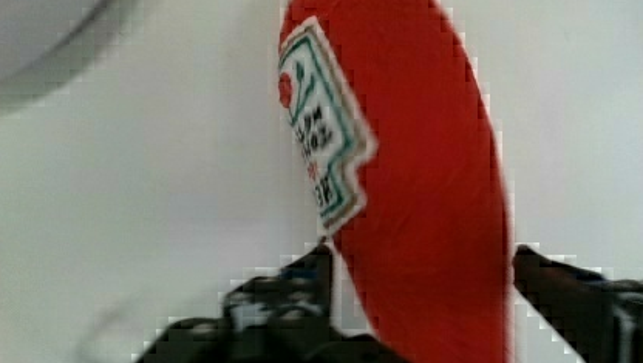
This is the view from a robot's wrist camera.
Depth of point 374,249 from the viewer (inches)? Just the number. 6.5
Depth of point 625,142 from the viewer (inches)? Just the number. 8.2
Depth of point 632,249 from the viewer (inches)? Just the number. 8.0
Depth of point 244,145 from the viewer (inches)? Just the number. 8.1
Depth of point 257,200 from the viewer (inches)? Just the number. 8.0
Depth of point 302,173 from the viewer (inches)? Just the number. 8.1
